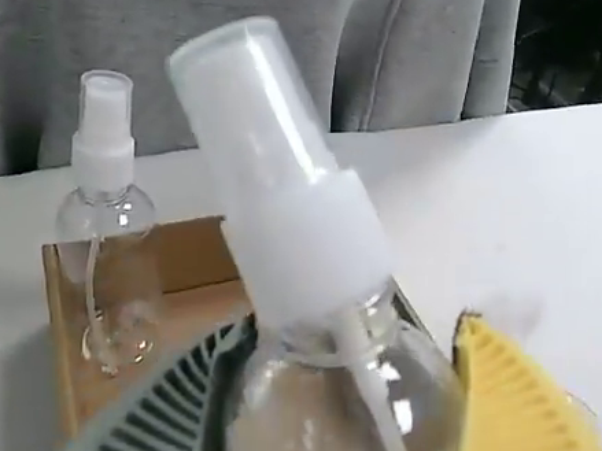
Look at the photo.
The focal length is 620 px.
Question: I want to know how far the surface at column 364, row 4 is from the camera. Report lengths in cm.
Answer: It's roughly 42.3 cm from the lens.

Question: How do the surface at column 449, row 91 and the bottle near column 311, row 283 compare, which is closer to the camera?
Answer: Looks like the bottle near column 311, row 283.

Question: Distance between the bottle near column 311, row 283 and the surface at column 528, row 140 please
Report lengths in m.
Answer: The distance is about 0.452 m.

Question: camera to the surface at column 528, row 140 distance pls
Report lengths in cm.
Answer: The depth is 52.1 cm.

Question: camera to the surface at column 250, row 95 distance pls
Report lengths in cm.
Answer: 11.8 cm, roughly.

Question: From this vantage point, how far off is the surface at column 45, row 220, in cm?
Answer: Around 38.9 cm.

